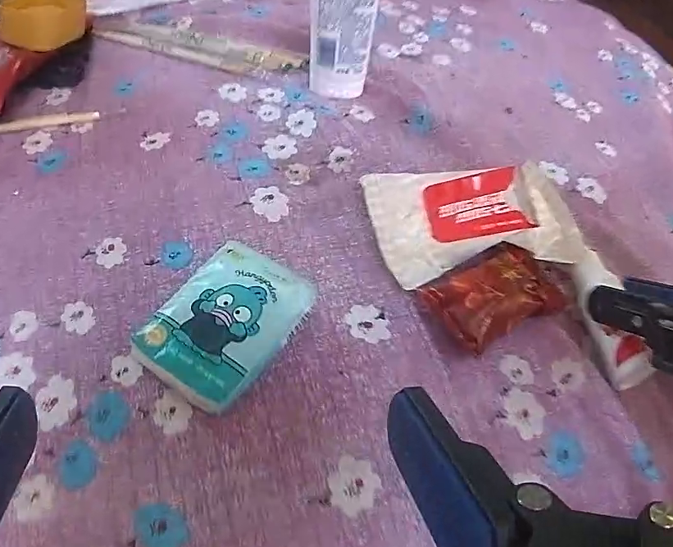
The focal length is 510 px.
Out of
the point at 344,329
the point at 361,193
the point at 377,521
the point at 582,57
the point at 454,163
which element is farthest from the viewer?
the point at 582,57

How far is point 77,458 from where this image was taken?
185 mm

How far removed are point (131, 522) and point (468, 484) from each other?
0.153 meters

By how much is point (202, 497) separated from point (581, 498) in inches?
6.89

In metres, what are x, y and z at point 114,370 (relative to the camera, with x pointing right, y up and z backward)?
(-0.101, -0.046, -0.214)

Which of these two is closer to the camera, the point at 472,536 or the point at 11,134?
the point at 472,536

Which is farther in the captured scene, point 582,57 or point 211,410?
point 582,57

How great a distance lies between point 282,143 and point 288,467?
213 mm

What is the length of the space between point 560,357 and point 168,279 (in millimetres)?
213

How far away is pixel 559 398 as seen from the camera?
0.236 m

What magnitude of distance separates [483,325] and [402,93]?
0.223 metres

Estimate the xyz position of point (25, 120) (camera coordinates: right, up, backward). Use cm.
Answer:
(-22.8, 11.6, -31.3)

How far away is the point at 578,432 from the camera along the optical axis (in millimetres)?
225

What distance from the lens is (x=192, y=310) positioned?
0.714ft

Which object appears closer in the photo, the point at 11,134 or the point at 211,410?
the point at 211,410

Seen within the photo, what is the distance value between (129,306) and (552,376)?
22.1 centimetres

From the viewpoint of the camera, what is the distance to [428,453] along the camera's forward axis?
9.1 cm

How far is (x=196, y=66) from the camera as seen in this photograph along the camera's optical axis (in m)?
0.385

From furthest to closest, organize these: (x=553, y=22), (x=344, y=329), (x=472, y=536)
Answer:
(x=553, y=22) > (x=344, y=329) > (x=472, y=536)

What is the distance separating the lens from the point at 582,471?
8.36 inches

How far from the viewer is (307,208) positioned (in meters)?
0.294

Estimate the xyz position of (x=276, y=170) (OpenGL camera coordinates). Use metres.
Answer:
(-0.037, 0.064, -0.311)

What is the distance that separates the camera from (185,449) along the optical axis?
0.648 feet
